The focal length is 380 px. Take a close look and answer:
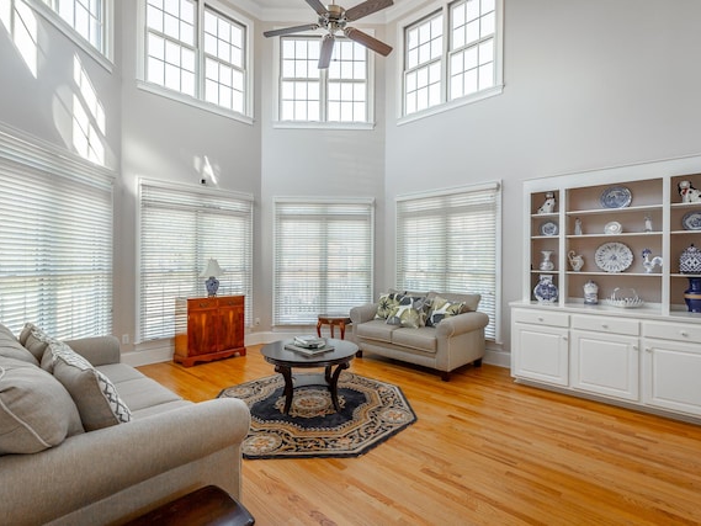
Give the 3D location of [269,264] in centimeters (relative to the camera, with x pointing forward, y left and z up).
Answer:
(580, 124, -2)

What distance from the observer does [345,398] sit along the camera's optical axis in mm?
3545

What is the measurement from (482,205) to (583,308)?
179cm

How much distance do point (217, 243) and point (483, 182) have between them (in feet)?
12.0

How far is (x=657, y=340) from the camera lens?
318 centimetres

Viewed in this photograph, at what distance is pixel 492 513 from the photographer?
78.5 inches

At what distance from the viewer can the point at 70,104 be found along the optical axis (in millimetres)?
3570

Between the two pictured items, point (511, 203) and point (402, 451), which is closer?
point (402, 451)

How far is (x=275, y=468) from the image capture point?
239 centimetres

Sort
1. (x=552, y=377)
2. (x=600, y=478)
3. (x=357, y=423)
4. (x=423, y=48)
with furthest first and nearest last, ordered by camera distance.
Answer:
(x=423, y=48) → (x=552, y=377) → (x=357, y=423) → (x=600, y=478)

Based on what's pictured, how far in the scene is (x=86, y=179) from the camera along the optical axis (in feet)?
12.5

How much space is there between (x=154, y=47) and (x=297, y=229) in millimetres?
2978

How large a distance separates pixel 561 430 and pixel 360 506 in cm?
182

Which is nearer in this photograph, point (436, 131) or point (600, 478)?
point (600, 478)

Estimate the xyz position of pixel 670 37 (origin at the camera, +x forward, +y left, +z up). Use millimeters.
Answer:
(3595, -3007, 2118)

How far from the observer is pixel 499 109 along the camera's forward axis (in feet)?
15.5

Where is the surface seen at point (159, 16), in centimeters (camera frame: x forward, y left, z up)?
(487, 246, 317)

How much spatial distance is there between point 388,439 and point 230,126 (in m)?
4.68

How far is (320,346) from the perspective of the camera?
3.44m

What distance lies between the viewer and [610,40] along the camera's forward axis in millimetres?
3938

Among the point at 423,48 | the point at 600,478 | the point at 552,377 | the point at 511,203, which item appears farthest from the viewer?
the point at 423,48

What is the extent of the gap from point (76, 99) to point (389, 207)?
399 centimetres

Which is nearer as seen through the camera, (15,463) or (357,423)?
(15,463)
